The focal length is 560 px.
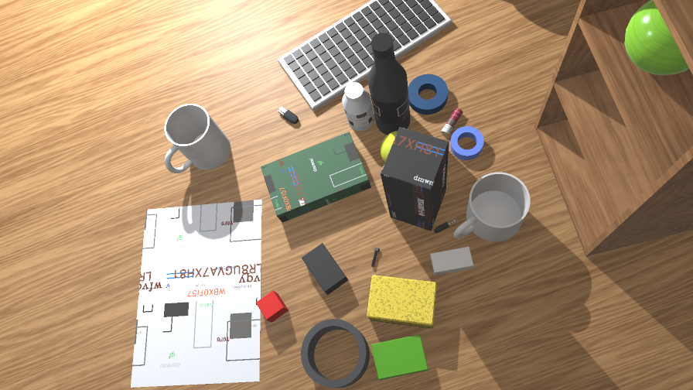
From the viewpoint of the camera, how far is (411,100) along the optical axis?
3.166ft

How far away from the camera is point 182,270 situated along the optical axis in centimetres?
94.0

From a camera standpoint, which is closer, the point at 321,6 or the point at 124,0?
the point at 321,6

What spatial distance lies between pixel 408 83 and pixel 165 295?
1.814 feet

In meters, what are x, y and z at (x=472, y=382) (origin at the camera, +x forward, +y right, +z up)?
(0.816, 0.184, -0.273)

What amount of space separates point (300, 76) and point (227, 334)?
0.466 meters

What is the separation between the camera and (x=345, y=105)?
3.015ft

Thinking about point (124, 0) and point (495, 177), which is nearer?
point (495, 177)

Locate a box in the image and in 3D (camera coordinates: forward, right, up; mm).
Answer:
[415, 177], at (730, 90, 23)

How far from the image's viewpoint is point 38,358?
0.924 m

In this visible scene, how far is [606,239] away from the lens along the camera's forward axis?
2.511ft

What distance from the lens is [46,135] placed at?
3.520 ft

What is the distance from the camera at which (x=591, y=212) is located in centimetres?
86.7

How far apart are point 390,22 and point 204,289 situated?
57.7cm

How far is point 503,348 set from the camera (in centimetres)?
82.6

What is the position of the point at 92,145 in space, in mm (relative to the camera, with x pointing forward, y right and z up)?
(1051, -477, 94)

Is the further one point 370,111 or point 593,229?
point 370,111

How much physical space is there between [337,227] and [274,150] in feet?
0.606
